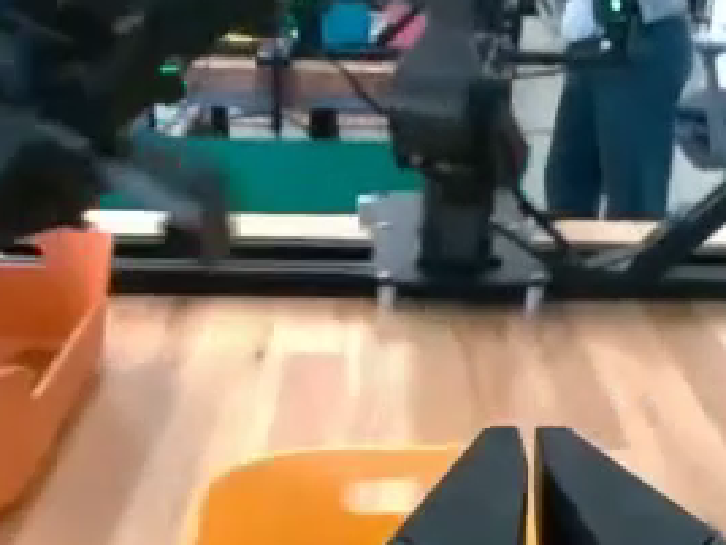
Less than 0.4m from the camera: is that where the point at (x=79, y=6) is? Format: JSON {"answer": true}
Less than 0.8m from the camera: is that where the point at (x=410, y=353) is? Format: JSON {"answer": true}
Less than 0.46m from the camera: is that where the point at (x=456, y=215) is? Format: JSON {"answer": false}
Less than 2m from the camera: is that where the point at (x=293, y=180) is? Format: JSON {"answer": true}
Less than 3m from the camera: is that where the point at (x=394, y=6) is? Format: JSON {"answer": true}
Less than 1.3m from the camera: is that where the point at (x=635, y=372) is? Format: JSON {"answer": true}
